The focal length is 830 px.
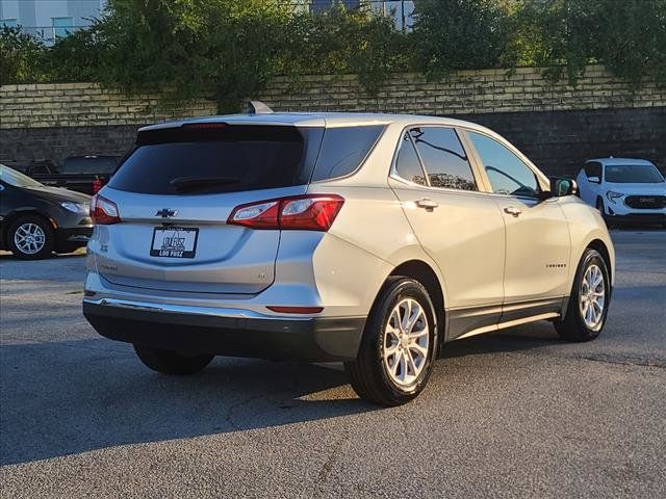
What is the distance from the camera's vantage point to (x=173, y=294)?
469 cm

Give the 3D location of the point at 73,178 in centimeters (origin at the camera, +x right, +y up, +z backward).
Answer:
(-591, 162, -1889)

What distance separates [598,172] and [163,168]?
17.7 m

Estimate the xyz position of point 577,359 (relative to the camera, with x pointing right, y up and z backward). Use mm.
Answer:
(1814, -816, -6164)

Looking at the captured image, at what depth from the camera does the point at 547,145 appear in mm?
27562

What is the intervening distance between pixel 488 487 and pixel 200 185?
7.50 feet

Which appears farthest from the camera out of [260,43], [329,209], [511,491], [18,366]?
[260,43]

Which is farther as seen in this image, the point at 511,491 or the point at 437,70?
the point at 437,70

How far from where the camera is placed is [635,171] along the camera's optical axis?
818 inches

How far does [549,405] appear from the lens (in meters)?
4.91

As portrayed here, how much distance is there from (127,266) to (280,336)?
1106 millimetres

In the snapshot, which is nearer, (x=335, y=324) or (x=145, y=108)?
(x=335, y=324)

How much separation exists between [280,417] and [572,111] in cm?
2470

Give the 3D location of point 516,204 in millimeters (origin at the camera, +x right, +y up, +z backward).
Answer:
(1340, 330, -6051)

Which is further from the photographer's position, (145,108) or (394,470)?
(145,108)

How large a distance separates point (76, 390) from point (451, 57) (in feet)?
77.6

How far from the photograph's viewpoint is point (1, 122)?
2820 cm

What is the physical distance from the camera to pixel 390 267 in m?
4.76

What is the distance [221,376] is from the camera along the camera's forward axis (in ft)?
19.1

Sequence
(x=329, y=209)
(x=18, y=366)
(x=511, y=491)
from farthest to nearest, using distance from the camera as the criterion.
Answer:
(x=18, y=366) → (x=329, y=209) → (x=511, y=491)

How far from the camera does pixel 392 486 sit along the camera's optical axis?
145 inches

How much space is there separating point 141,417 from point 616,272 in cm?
802

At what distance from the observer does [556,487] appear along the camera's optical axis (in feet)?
12.0
